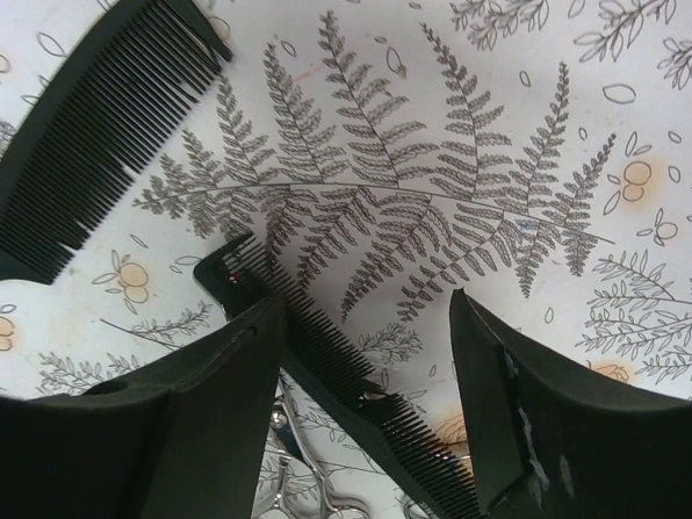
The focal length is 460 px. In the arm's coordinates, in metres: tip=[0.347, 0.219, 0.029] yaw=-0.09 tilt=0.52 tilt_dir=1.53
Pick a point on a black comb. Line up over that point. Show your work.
Black comb: pixel (135, 74)
Where the gripper would land: (369, 284)
Gap right in the picture ≈ -0.071 m
Gap up in the picture ≈ 0.072 m
Picture right, in the arm's axes = (cos(yaw), sin(yaw)) = (cos(-0.09), sin(-0.09)) = (0.996, -0.090)
Picture up, in the arm's axes = (-sin(yaw), cos(yaw)) = (0.090, 0.996)
Move = gap right × picture right + gap up × picture up = -0.071 × (0.996, -0.090) + 0.072 × (0.090, 0.996) = (-0.064, 0.078) m
New position = tip + move = (0.347, 0.219) + (-0.064, 0.078) = (0.283, 0.297) m
Distance to move = √((-0.064)² + 0.078²) = 0.101 m
Lined up before the move (within 0.02 m)? 0.101 ≥ 0.02, so no
